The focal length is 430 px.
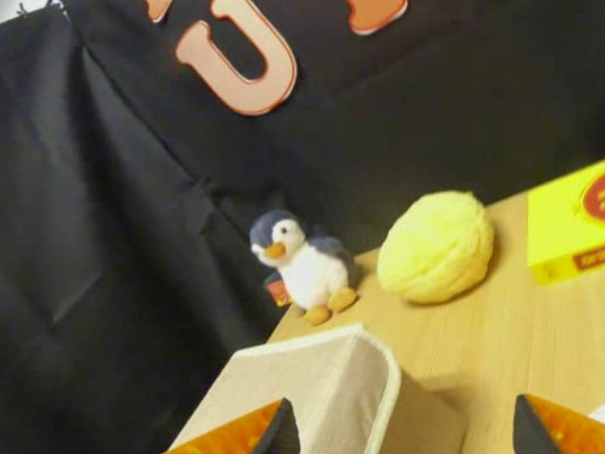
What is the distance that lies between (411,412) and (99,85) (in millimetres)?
1265

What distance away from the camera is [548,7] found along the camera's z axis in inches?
19.75

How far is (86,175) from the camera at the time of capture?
3.568ft

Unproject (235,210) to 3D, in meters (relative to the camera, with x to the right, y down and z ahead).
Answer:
(-0.183, -0.050, 1.149)

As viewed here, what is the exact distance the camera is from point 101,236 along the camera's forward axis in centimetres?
108.2

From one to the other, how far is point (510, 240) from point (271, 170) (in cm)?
61.8

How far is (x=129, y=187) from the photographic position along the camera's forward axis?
1.148 m

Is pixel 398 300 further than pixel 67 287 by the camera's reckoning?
No

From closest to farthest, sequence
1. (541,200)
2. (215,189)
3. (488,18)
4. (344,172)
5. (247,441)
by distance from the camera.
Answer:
(247,441), (541,200), (488,18), (344,172), (215,189)

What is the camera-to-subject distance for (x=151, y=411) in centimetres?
101.7

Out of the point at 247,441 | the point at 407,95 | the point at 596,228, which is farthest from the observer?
the point at 407,95

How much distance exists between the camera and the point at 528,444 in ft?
0.339

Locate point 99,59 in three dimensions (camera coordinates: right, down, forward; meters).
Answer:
(-0.645, -0.562, 1.107)

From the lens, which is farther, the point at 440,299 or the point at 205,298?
the point at 205,298

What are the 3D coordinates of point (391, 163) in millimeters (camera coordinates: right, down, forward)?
(176, -146, 838)

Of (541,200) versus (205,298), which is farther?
(205,298)

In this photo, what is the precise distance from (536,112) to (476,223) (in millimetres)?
302

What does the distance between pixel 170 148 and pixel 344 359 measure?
40.86 inches

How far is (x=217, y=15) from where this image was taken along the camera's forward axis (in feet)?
2.674

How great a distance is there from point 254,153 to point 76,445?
3.168 ft

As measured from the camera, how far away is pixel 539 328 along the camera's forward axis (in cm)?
38.1

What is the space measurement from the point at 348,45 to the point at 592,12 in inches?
16.99

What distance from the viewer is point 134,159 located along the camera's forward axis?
3.738 feet
